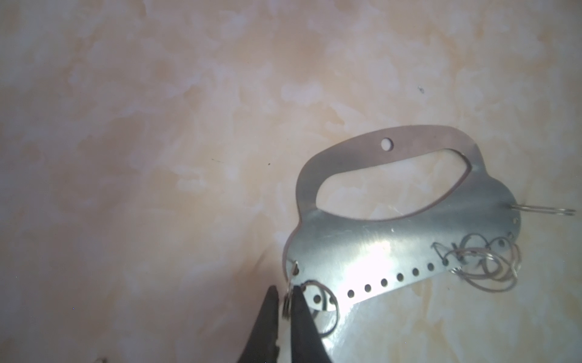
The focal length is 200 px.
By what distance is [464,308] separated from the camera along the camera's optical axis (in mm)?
118

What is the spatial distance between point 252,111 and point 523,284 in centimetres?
19.2

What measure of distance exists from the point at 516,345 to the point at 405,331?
0.071m

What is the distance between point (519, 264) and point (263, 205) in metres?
0.163

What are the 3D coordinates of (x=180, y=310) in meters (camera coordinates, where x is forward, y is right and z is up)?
(0.101, -0.050, -0.060)

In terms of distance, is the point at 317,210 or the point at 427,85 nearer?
the point at 317,210

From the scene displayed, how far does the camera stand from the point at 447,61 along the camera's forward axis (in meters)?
0.141

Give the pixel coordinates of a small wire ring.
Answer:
[285,303]

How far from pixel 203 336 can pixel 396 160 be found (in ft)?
0.457

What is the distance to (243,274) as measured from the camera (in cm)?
10.6

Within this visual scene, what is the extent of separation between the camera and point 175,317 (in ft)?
0.327

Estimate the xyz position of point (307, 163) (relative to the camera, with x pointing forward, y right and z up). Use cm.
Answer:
(11.9, 1.4, 1.0)

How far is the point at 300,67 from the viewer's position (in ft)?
0.415

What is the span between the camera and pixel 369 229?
11.8 cm

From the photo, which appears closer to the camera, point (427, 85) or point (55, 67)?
point (55, 67)

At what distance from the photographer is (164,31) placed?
0.119 meters

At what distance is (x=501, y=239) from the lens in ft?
0.417
